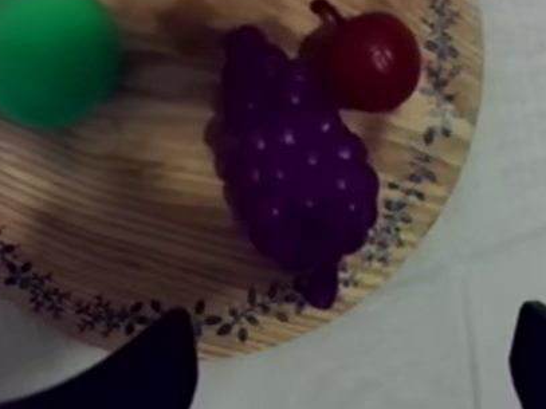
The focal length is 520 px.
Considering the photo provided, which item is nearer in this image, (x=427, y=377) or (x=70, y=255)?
(x=70, y=255)

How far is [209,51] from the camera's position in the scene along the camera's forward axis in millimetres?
260

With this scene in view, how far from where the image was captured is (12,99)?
0.200m

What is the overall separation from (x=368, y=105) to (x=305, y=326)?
0.125 metres

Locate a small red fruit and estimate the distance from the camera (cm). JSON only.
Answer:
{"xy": [369, 59], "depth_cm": 22.2}

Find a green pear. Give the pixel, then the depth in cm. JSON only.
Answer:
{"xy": [47, 51], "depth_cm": 19.5}

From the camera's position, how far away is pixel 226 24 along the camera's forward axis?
0.846ft

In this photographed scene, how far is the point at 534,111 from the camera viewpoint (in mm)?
286

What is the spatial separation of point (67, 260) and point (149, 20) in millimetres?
133

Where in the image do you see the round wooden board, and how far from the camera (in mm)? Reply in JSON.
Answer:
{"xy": [94, 229], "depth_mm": 268}

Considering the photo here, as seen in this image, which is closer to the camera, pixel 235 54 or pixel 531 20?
pixel 235 54

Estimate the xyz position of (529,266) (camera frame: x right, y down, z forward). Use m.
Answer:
(0.164, 0.040, 0.304)

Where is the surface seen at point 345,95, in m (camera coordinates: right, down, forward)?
(0.032, -0.050, 0.233)

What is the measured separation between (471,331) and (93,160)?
0.248 metres

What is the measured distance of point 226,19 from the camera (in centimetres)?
25.7

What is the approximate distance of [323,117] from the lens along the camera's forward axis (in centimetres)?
22.7

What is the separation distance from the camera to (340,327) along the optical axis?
0.295 metres

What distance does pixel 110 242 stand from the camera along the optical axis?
270mm

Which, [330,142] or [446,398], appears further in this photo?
[446,398]
